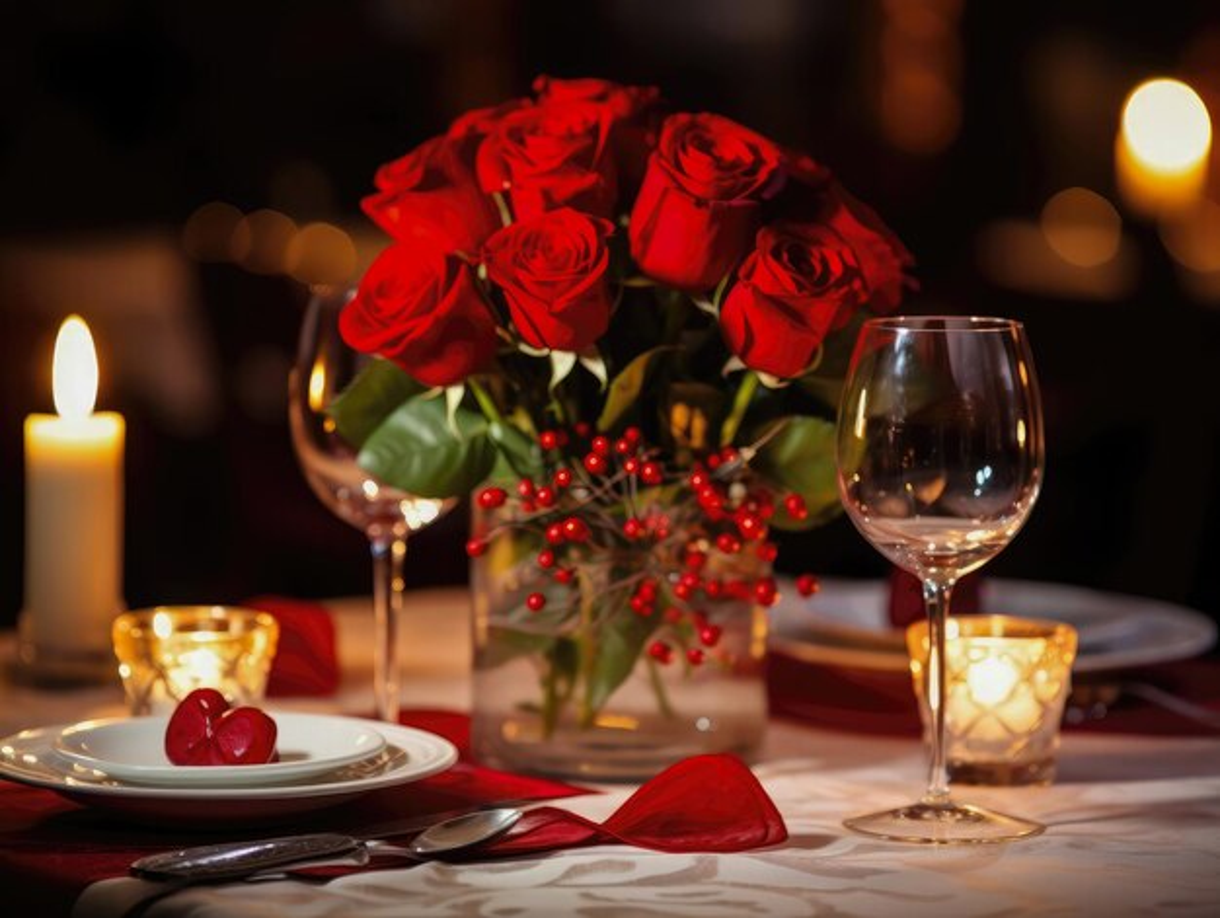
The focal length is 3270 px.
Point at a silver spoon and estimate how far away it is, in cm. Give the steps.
Position in the image: (318, 850)
Opposite edges: (131, 870), (517, 819)
Apparent size = √((517 - 131)² + (870 - 819)²) = 389 px
Actual size ≈ 15.0 cm
Depth = focal length × actual size / apparent size = 3270 × 15.0 / 389 = 126.1 cm
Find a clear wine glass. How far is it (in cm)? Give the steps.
Position in the image: (940, 499)
Opposite edges: (940, 316), (940, 842)
Apparent size = 842 - 316 = 526 px
Actual size ≈ 21.7 cm
Depth = focal length × actual size / apparent size = 3270 × 21.7 / 526 = 134.9 cm
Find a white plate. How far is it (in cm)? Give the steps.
Position in the image: (1078, 607)
Opposite edges: (774, 622), (1215, 626)
Apparent size = √((1215 - 774)² + (626 - 622)²) = 441 px
Actual size ≈ 23.5 cm
Depth = focal length × actual size / apparent size = 3270 × 23.5 / 441 = 174.3 cm
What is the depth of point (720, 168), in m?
1.44
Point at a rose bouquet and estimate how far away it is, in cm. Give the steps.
Position in the image: (614, 363)
Opposite edges: (597, 720), (609, 82)
Apparent size = √((609 - 597)² + (720 - 82)²) = 638 px
Actual size ≈ 28.9 cm
Depth = focal length × actual size / apparent size = 3270 × 28.9 / 638 = 148.1 cm
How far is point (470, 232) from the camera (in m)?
1.48
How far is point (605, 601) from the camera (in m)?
1.49
